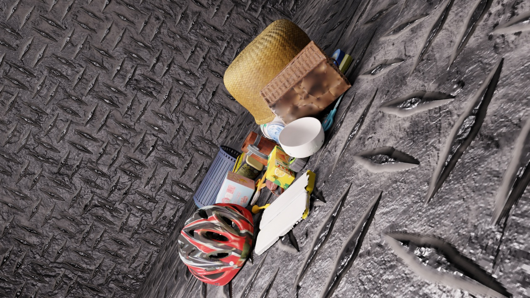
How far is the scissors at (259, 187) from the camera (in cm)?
115.2
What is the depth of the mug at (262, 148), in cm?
112.5
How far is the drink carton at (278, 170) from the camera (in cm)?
96.2
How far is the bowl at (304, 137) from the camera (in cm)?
87.2
